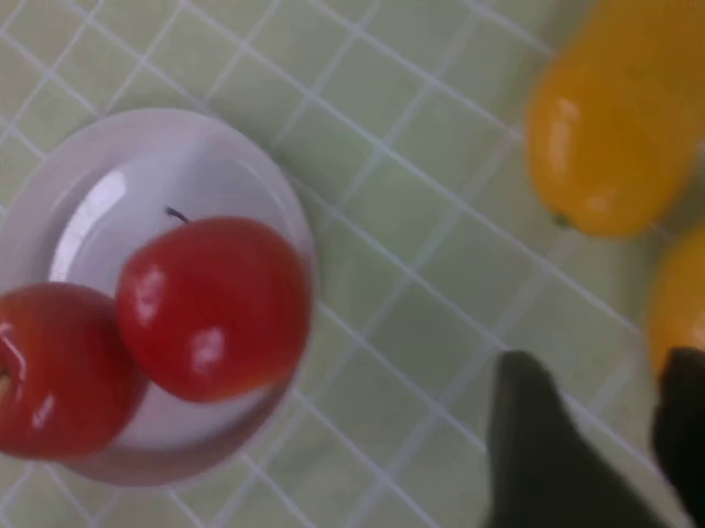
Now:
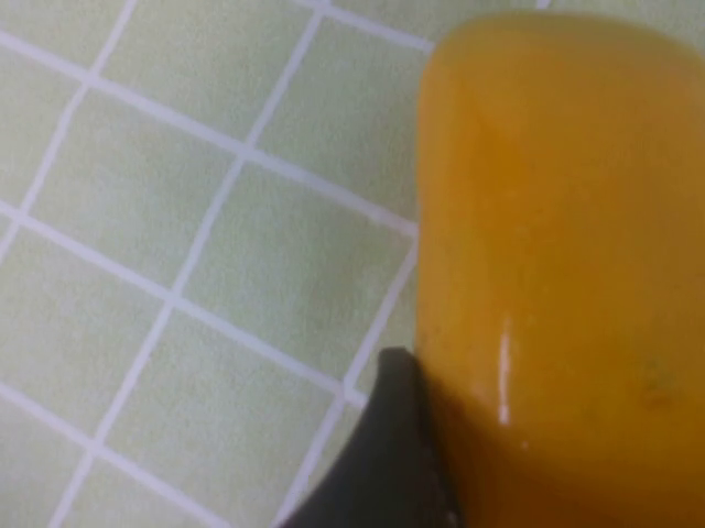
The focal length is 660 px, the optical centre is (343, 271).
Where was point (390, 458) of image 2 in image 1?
on the gripper
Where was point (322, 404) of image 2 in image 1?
[486, 135]
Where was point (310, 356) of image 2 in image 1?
[484, 113]
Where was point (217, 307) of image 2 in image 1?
[442, 84]
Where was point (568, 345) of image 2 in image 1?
[607, 71]
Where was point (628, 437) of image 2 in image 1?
[620, 102]
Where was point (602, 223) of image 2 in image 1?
[631, 32]
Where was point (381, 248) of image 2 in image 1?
[532, 65]
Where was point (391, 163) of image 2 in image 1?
[546, 23]
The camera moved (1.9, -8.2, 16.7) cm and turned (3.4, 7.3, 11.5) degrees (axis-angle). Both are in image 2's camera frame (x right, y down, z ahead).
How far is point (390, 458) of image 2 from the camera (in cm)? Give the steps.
Same point in image 1: it moves with the camera, so can't triangulate
Depth by eye ≈ 7.9 cm
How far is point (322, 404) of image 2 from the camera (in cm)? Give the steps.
Same point in image 1: (486, 135)
Lens distortion: small
With the camera's turn undone = (486, 135) rotated by (-3.4, -7.3, -11.5) degrees = (374, 160)
Shift in y = 160 - 404 = -244 px
Pixels from centre = 160 - 271 = -111 px
Depth = (focal length · move down - pixels from centre · move ahead) / shift = (660 · (-8.2) - (-111) · 16.7) / (-244) = (-5412 - (-1853.7)) / (-244) = -3558.3 / (-244) = 14.6 cm
